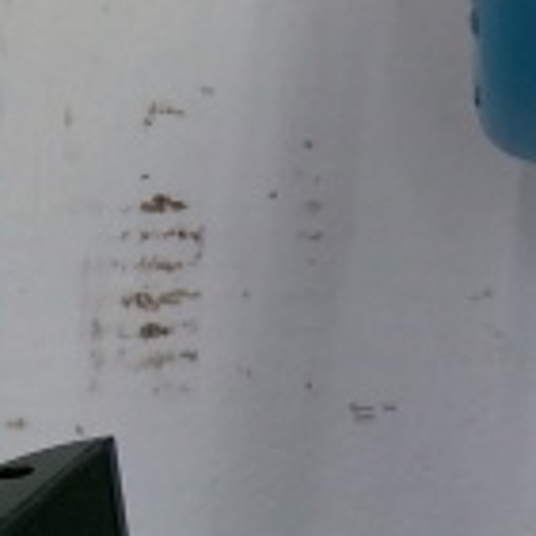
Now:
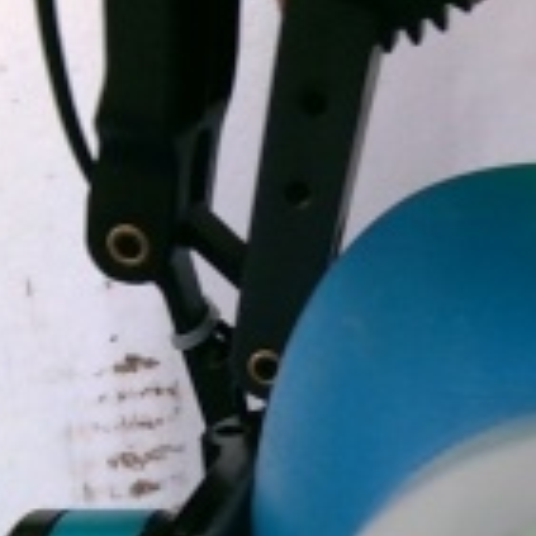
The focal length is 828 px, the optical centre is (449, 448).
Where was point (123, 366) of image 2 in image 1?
[151, 206]
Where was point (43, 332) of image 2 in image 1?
[75, 162]
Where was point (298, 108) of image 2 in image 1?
moved
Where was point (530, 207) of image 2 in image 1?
out of view
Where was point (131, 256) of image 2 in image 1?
moved
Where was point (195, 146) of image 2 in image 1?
moved
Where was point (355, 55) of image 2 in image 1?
moved
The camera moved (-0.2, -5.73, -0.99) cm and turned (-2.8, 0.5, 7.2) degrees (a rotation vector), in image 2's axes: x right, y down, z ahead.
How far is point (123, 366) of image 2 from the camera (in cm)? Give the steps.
In image 1: (151, 206)
Lens distortion: small
Without the rotation = (151, 206) rotated by (2.8, -0.5, -7.2) degrees = (107, 201)
Parallax in y = 201 − 366 = -165 px
Pixels from centre = 201 − 448 = -247 px
Depth = (focal length × move down − pixels from centre × move ahead) / parallax = (828 × (-5.73) − (-247) × (-0.99)) / (-165) = (-4744.44 − 244.53) / (-165) = -4988.97 / (-165) = 30.2 cm
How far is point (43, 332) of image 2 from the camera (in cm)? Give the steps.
In image 1: (75, 162)
Lens distortion: small
Without the rotation = (75, 162) rotated by (2.8, -0.5, -7.2) degrees = (24, 166)
Parallax in y = 166 − 332 = -166 px
Pixels from centre = 166 − 448 = -282 px
Depth = (focal length × move down − pixels from centre × move ahead) / parallax = (828 × (-5.73) − (-282) × (-0.99)) / (-166) = (-4744.44 − 279.18) / (-166) = -5023.62 / (-166) = 30.3 cm
